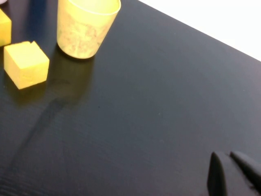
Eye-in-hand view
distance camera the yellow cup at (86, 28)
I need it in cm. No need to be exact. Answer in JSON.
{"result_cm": 33}
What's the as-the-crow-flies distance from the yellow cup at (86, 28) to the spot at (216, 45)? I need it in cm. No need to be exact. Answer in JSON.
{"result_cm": 35}
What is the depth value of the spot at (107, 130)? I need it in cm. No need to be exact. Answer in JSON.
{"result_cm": 30}
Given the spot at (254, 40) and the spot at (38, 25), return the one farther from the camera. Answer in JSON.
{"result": "spot at (254, 40)"}
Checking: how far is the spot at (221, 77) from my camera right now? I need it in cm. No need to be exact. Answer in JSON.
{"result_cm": 49}
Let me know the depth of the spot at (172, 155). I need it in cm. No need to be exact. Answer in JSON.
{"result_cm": 31}
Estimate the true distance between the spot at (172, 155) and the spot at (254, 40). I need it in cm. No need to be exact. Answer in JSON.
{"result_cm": 45}
